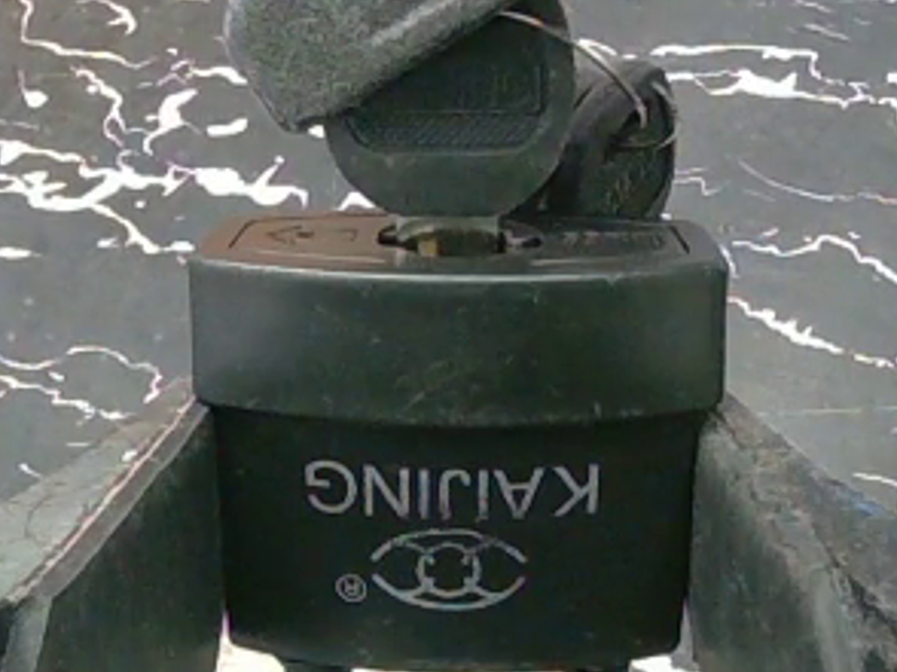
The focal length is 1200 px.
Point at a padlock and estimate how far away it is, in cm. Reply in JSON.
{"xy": [456, 438], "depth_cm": 12.2}
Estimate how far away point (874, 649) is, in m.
0.076
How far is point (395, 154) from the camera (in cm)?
12.4
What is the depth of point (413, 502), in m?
0.124
